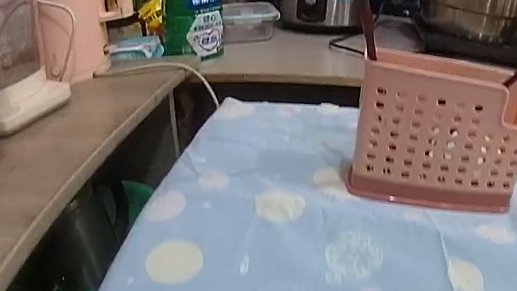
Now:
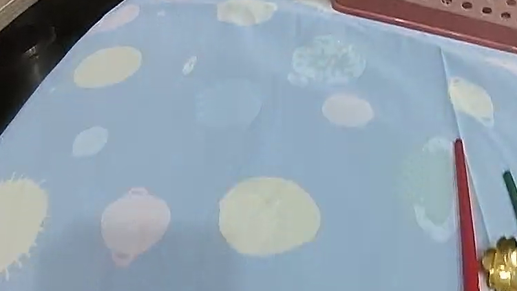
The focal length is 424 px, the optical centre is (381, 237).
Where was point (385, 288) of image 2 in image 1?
out of view
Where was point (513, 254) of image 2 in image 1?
out of view
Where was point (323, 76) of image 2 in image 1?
[351, 272]
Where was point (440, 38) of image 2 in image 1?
[438, 214]
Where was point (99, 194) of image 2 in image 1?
out of view
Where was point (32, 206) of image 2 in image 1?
out of view
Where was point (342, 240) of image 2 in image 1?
out of view
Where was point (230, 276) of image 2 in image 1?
out of view
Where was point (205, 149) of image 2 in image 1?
out of view
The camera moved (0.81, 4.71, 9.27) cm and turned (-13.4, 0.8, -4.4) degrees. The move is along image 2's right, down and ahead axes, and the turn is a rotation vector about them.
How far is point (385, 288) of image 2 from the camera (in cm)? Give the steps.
In image 1: out of view, so can't triangulate
Depth by eye ~ 17.8 cm
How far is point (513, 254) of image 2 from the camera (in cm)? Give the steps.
In image 1: out of view, so can't triangulate
Depth by eye ~ 19.0 cm
